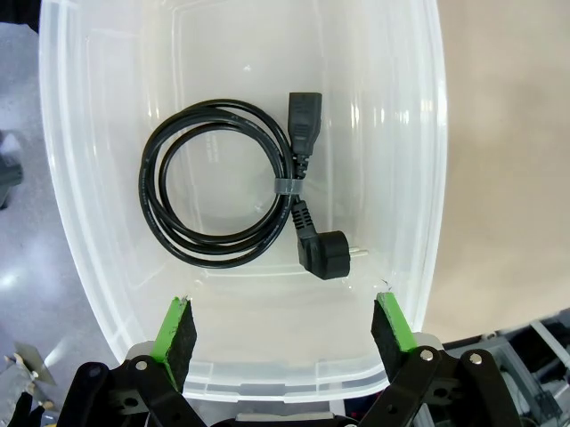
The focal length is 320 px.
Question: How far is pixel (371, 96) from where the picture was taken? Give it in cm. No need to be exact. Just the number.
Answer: 23

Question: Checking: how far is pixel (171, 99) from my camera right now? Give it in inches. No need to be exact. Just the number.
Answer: 9

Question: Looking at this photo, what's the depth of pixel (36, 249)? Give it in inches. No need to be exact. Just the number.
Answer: 52

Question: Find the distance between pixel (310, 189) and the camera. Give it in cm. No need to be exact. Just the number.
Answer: 26

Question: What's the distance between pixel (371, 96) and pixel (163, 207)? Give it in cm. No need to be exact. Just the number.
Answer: 19

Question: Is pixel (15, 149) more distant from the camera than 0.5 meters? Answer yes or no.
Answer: yes

